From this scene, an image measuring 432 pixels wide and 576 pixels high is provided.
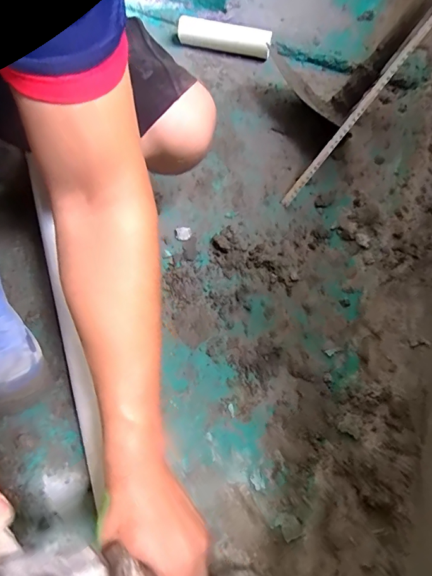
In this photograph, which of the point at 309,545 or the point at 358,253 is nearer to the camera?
the point at 309,545

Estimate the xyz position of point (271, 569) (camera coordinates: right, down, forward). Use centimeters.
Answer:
(6.3, 32.3, 44.5)

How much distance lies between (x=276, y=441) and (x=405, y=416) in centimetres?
17.2

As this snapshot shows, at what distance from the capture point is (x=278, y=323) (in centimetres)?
58.2

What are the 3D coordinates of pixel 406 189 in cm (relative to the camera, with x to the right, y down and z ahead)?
(33.7, -17.4, 68.5)

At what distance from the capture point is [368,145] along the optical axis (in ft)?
2.42

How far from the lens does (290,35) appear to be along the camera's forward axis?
862 mm

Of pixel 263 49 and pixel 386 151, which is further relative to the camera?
pixel 263 49

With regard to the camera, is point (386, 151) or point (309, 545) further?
point (386, 151)

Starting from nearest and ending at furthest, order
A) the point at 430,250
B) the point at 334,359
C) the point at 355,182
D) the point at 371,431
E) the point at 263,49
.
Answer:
the point at 371,431 → the point at 334,359 → the point at 430,250 → the point at 355,182 → the point at 263,49

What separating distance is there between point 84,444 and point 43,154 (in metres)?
0.34

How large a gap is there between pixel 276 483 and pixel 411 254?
40.5 cm

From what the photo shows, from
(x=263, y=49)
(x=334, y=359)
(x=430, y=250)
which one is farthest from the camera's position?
(x=263, y=49)

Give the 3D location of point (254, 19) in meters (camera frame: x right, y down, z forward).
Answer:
(0.085, -0.589, 0.848)

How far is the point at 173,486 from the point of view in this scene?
1.110 ft

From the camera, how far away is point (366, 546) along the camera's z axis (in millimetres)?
439

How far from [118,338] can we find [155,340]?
36 mm

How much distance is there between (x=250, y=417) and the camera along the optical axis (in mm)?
522

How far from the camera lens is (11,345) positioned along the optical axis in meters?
0.49

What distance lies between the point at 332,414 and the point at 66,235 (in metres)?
0.40

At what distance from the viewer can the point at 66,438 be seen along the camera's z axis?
1.664 feet

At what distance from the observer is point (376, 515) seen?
0.45 meters

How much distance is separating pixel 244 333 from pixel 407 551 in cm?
31.8
